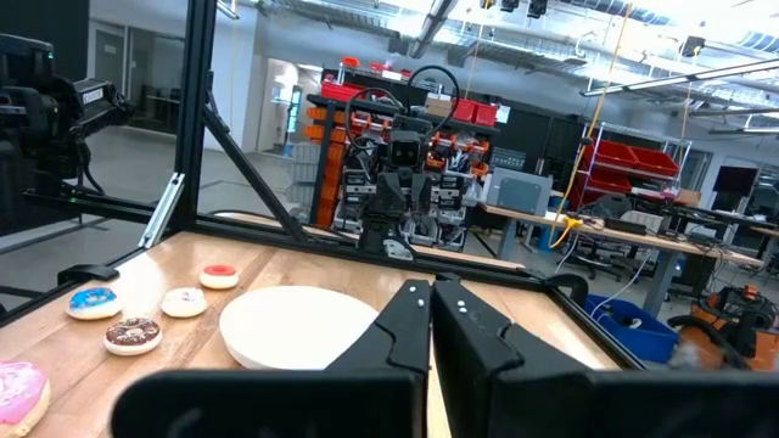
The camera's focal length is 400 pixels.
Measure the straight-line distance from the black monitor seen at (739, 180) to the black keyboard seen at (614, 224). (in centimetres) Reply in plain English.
~196.5 centimeters
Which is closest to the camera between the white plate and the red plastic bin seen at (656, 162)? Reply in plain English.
The nearer one is the white plate.
